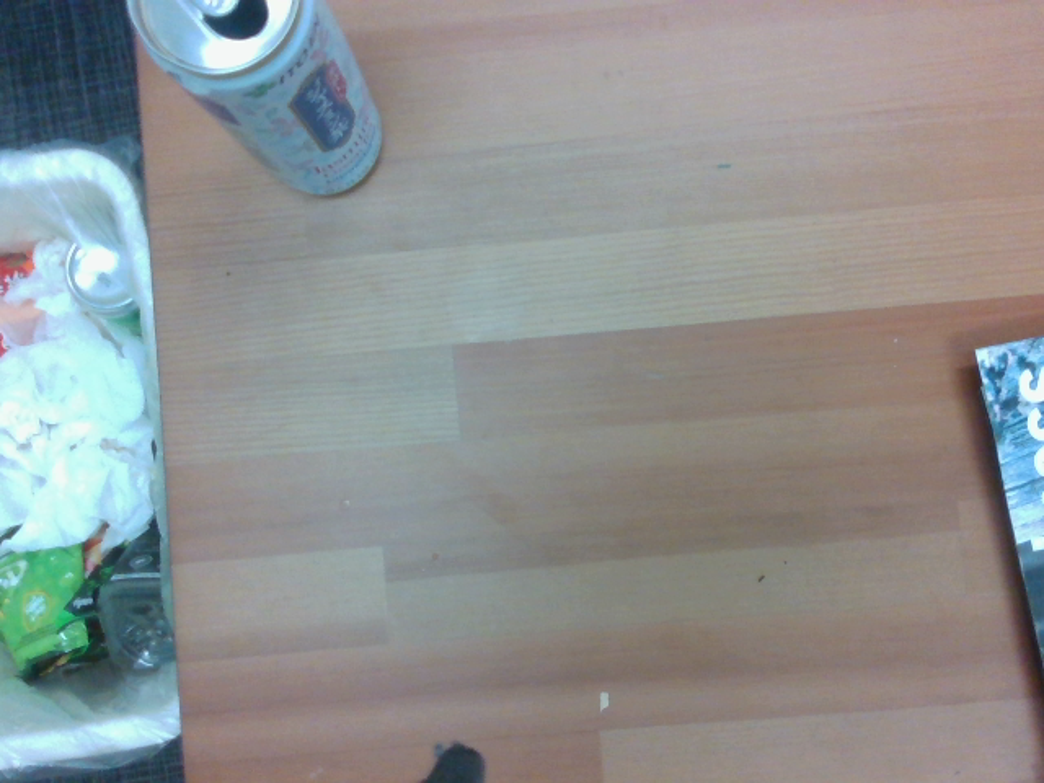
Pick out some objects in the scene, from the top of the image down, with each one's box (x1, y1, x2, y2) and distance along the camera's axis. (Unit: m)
- silver beverage can: [127, 0, 382, 194]; 0.323 m
- white trash bin: [0, 148, 179, 778]; 0.545 m
- crumpled white tissue: [0, 241, 153, 555]; 0.618 m
- silver beverage can: [65, 243, 140, 336]; 0.563 m
- red wrapper: [0, 253, 34, 356]; 0.640 m
- green snack wrapper: [0, 545, 90, 674]; 0.609 m

